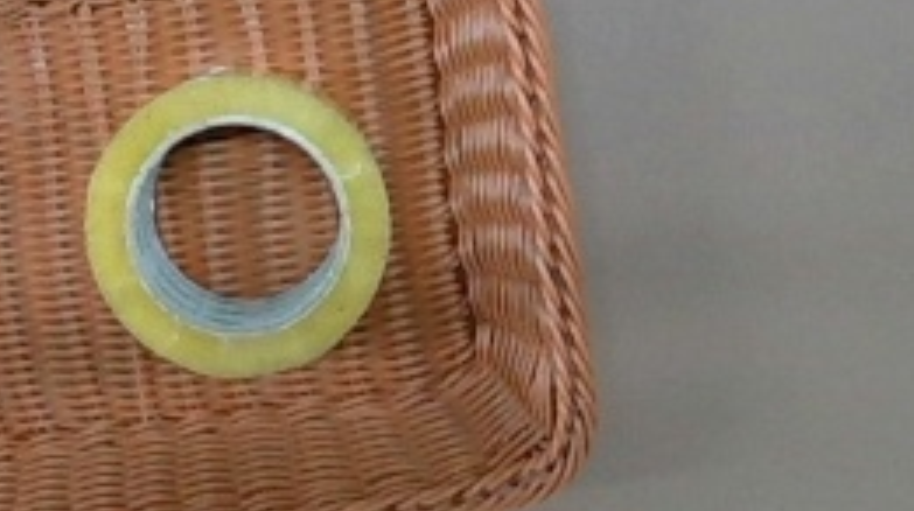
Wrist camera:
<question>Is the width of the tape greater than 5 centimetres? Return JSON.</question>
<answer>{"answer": true}</answer>
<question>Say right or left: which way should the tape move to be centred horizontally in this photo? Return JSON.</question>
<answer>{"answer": "right"}</answer>
